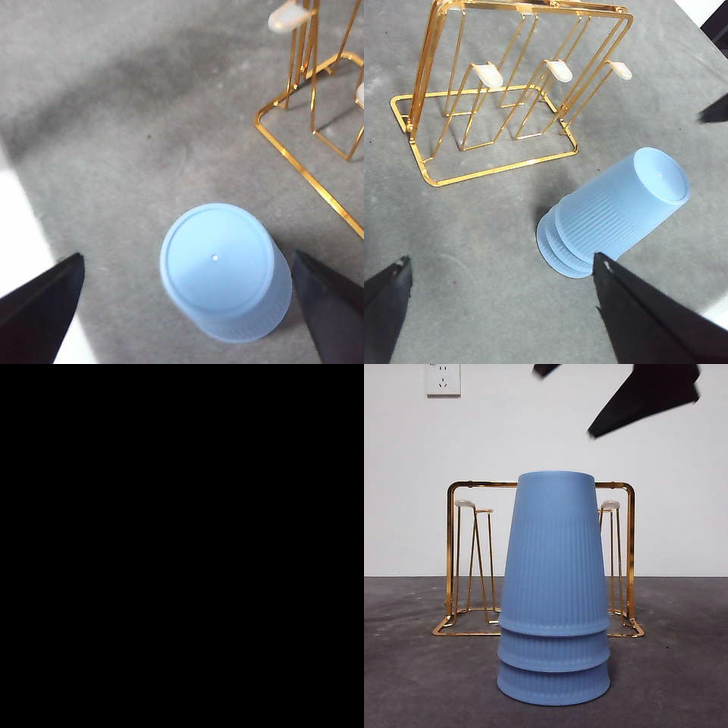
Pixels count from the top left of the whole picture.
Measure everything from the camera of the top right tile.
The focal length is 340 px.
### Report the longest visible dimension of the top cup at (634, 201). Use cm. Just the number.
12.8

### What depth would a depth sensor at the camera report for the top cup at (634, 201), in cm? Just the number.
28.5

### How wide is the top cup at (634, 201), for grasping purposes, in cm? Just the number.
6.7

